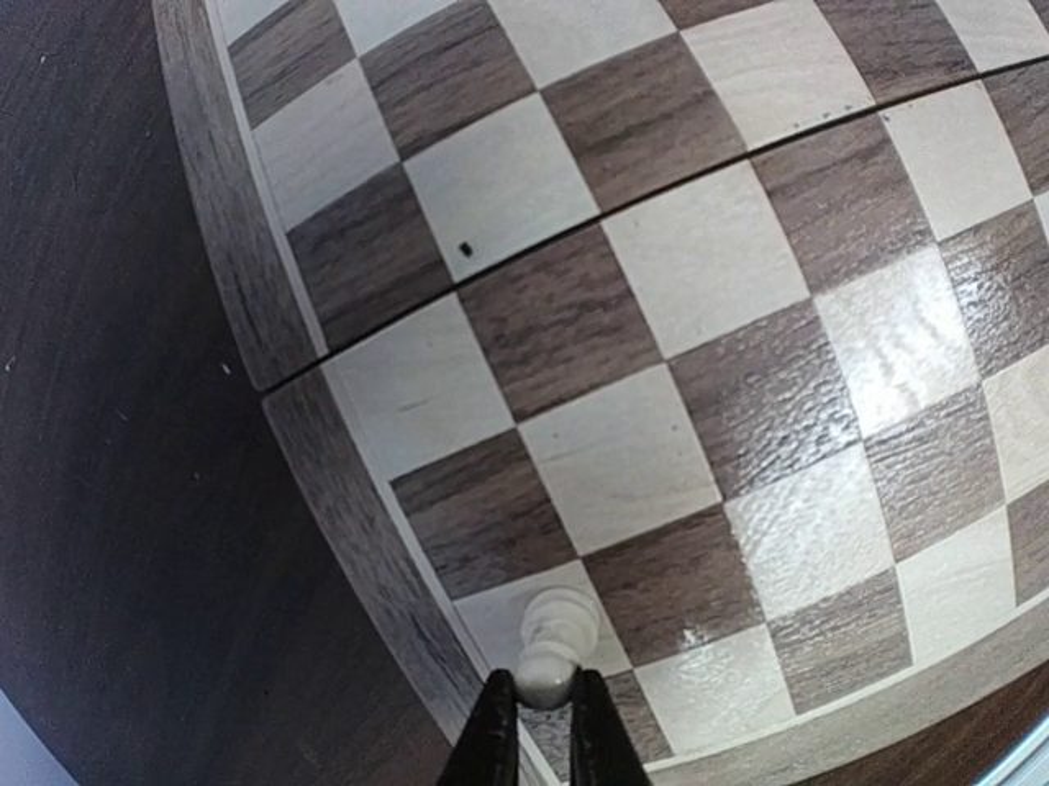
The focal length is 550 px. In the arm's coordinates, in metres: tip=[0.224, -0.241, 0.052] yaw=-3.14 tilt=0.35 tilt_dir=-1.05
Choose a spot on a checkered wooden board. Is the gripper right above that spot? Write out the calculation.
Checkered wooden board: pixel (679, 277)
Spot straight below the gripper: (546, 695)
Gap right in the image ~ 0.021 m
Gap up in the image ~ 0.076 m
Image right, in the arm's axes = (cos(yaw), sin(yaw)) = (cos(-3.14), sin(-3.14)) = (-1.000, -0.002)
Image up, in the arm's axes = (-sin(yaw), cos(yaw)) = (0.002, -1.000)
Move = gap right * image right + gap up * image up = 0.021 * (-1.000, -0.002) + 0.076 * (0.002, -1.000) = (-0.021, -0.076) m
Goal = tip + move = (0.224, -0.241) + (-0.021, -0.076) = (0.203, -0.317) m
Distance to move = sqrt((-0.021)**2 + (-0.076)**2) = 0.079 m
Lined up (within 0.02 m)? 0.079 >= 0.02, so no
